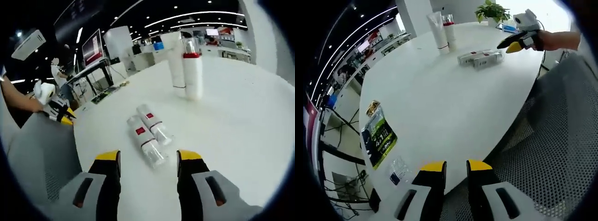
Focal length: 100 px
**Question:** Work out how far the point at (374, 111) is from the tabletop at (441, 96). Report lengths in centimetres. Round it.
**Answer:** 22 cm

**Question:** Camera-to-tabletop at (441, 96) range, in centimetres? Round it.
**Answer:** 21 cm

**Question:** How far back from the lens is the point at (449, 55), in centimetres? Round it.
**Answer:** 31 cm

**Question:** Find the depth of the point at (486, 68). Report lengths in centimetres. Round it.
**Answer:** 24 cm

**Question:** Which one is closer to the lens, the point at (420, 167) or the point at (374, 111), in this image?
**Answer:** the point at (420, 167)

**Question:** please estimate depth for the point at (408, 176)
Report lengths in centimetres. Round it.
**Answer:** 13 cm

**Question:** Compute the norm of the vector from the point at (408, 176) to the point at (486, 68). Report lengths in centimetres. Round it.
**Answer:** 31 cm

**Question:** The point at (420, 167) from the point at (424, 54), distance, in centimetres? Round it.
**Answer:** 44 cm

